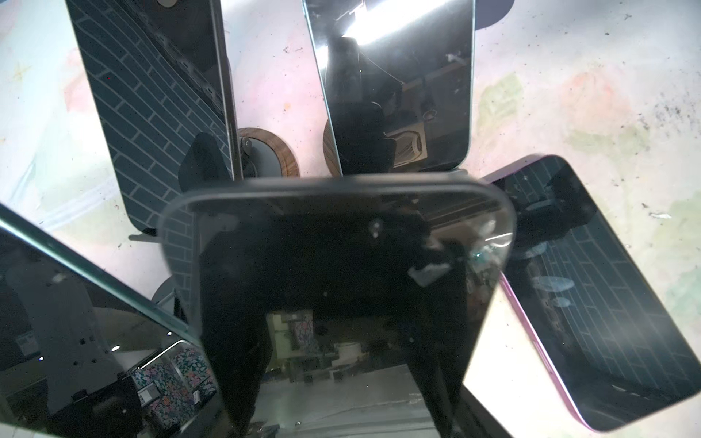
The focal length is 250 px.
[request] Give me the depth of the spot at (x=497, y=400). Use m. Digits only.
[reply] 0.151
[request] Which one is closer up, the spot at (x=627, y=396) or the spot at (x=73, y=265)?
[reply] spot at (x=73, y=265)
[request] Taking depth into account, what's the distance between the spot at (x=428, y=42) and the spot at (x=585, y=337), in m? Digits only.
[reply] 0.175
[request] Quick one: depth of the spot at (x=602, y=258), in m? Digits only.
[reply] 0.150
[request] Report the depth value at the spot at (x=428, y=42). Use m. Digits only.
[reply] 0.110
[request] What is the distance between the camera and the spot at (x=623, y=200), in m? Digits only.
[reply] 0.162
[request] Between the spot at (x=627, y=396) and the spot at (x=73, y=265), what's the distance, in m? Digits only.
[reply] 0.271
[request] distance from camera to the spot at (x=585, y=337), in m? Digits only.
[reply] 0.144
